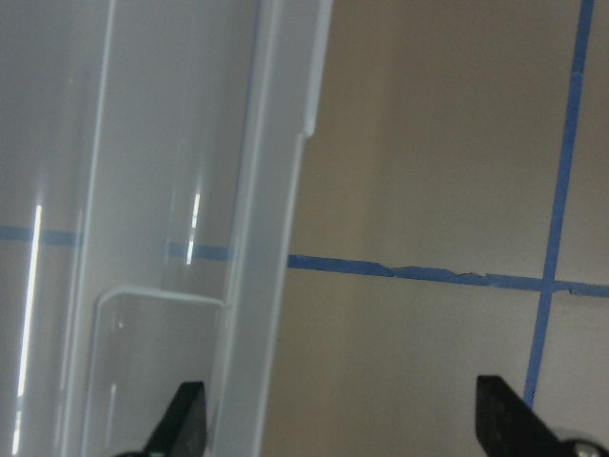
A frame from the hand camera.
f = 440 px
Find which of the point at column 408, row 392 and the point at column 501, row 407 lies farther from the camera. The point at column 408, row 392, it's more distant.
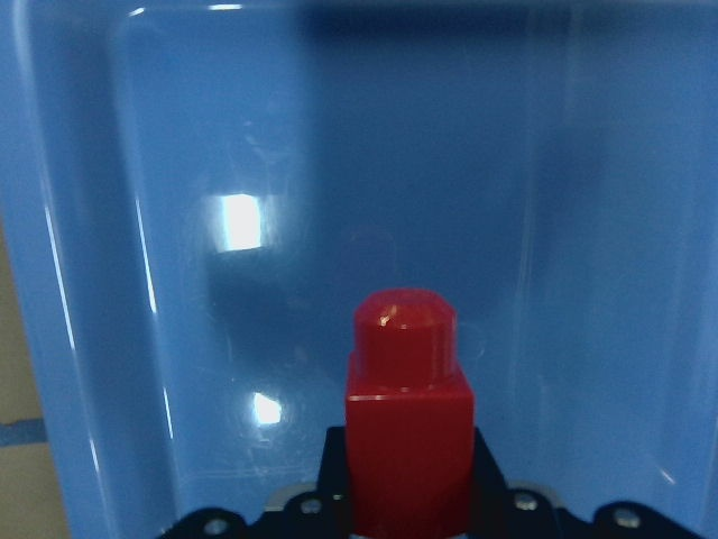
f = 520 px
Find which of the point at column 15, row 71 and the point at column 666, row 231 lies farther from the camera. The point at column 666, row 231, it's more distant.
